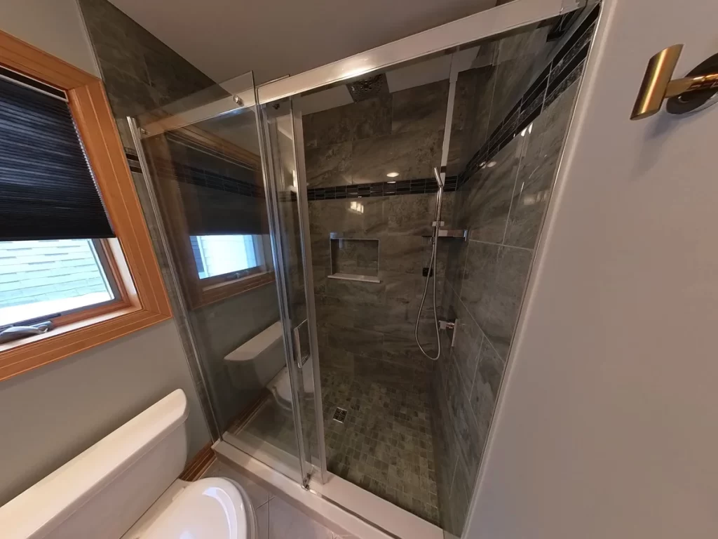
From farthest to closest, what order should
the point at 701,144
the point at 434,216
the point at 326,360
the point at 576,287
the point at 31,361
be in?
the point at 326,360 → the point at 434,216 → the point at 31,361 → the point at 576,287 → the point at 701,144

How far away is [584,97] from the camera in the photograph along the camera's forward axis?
16.7 inches

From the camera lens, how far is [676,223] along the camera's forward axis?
27 cm

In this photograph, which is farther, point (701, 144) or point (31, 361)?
point (31, 361)

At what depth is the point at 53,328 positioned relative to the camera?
0.82m

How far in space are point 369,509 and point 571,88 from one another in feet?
5.86

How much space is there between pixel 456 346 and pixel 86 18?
2142mm

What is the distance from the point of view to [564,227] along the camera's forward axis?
1.49 ft

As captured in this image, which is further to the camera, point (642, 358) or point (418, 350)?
point (418, 350)

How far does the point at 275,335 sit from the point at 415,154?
1509 mm

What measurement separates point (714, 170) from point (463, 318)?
887 mm

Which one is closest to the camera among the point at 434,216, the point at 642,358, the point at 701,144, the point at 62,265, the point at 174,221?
the point at 701,144

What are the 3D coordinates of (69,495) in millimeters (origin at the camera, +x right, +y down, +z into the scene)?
(-926, 722, 674)

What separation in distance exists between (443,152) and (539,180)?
39.3 inches

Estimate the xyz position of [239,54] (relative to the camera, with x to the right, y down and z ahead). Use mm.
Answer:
(-647, -1164, 1143)

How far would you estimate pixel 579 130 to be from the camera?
43cm

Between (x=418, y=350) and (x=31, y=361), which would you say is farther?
(x=418, y=350)

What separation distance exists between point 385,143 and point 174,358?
6.22ft

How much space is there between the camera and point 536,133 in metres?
0.58

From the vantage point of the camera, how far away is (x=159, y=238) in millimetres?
1087

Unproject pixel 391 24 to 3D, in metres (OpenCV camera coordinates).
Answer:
(0.16, -1.17, 1.01)

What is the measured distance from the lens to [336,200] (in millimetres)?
1713

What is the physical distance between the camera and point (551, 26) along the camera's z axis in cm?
53
